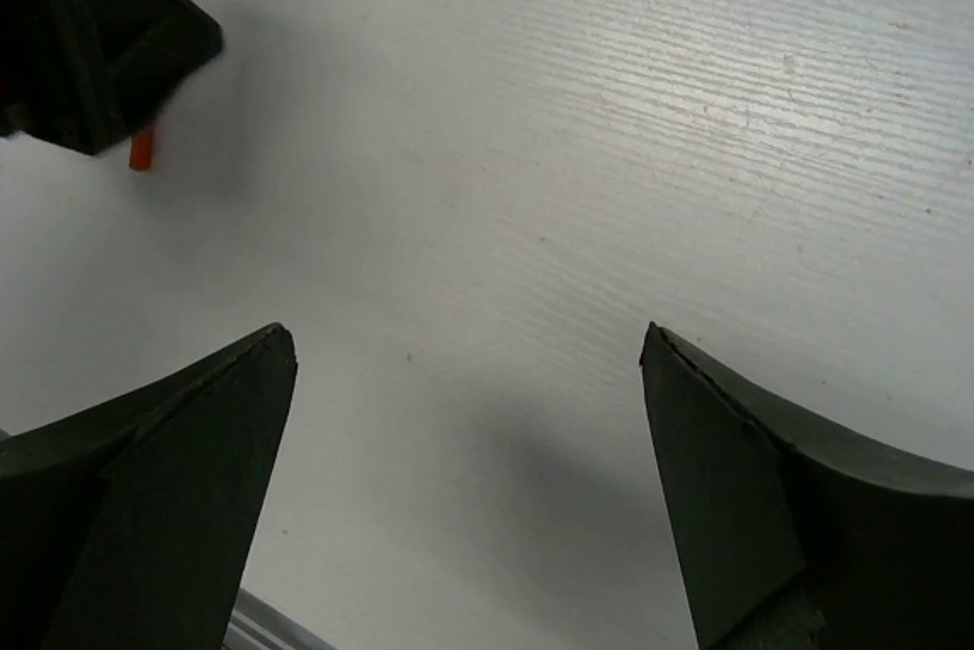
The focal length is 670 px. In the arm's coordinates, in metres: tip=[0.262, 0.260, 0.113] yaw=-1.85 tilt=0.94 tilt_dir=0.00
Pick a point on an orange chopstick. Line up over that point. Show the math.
Orange chopstick: pixel (141, 155)
Going straight down, the gripper lands at: (574, 315)
Offset right in the image ≈ -0.203 m
Offset up in the image ≈ 0.068 m
Image right, in the arm's axes = (cos(yaw), sin(yaw)) = (cos(-1.85), sin(-1.85)) = (-0.276, -0.961)
Image up, in the arm's axes = (-sin(yaw), cos(yaw)) = (0.961, -0.276)
Move = offset right × image right + offset up × image up = -0.203 × (-0.276, -0.961) + 0.068 × (0.961, -0.276) = (0.121, 0.176) m
Goal = tip + move = (0.262, 0.260) + (0.121, 0.176) = (0.383, 0.436) m
Length of the move = √(0.121² + 0.176²) = 0.214 m
Lined up before moving (within 0.02 m)? 0.214 ≥ 0.02, so no
